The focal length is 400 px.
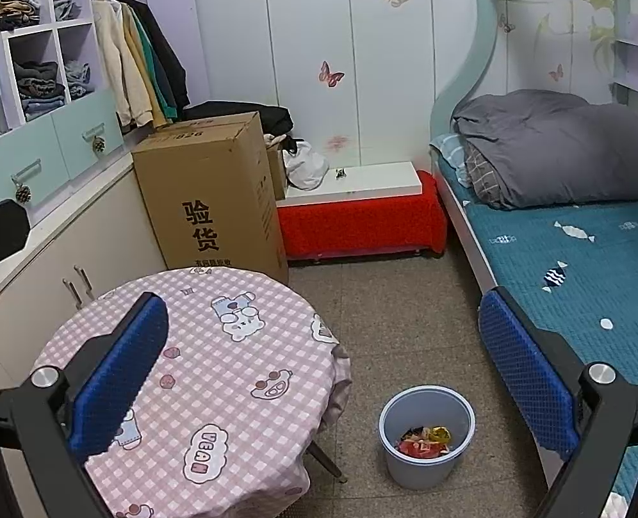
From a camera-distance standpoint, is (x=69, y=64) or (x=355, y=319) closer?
(x=69, y=64)

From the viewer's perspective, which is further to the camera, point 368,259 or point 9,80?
point 368,259

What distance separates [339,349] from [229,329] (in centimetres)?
19.5

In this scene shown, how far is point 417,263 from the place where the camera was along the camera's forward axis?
1.921 m

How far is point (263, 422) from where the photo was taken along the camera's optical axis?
51.9 cm

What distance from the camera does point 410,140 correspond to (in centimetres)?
194.6

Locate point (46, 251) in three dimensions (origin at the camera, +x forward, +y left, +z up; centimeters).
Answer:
(92.0, 75.9, -1.6)

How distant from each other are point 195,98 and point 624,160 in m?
1.995

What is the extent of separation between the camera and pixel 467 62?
5.454 ft

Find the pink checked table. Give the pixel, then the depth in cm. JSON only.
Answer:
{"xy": [218, 364], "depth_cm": 61.7}

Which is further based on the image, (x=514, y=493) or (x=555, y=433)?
(x=514, y=493)

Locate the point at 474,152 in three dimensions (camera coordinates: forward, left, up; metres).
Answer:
(1.473, -0.631, 0.415)

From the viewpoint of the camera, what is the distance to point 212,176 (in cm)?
134.4

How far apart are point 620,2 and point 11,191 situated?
9.219ft

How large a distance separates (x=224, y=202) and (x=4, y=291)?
847 millimetres

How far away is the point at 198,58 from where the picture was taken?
169.7 cm

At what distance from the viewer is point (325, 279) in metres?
1.925

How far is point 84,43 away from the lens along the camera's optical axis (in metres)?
1.187
